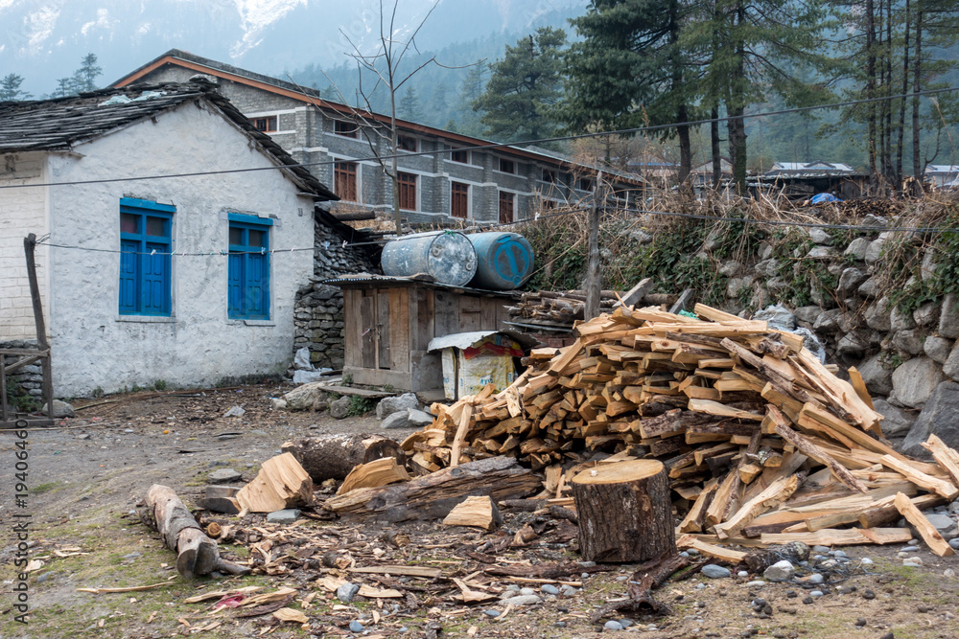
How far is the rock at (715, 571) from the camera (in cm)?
422.7
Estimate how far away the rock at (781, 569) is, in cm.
409.4
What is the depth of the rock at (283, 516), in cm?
578.1
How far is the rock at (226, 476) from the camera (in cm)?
694.1
